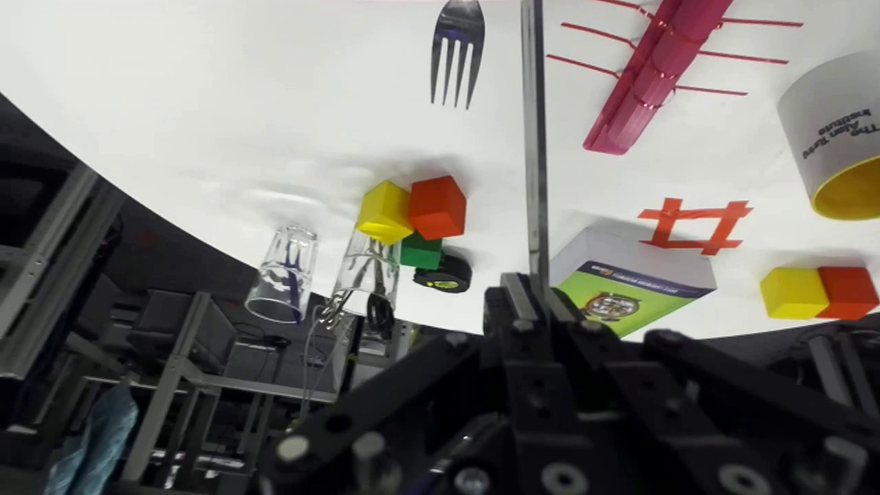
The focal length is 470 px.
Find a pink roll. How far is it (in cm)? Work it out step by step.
Location: (653, 75)
Endpoints: (631, 55), (677, 87)
Apparent span = sqrt((677 - 631)**2 + (87 - 55)**2) = 56 px
True span ~ 4.2 cm
Distance from the camera = focal length * true span / apparent span = 470 * 4.2 / 56 = 35.2 cm
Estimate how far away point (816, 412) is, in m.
0.09
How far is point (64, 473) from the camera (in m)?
1.25
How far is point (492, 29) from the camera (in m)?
0.37
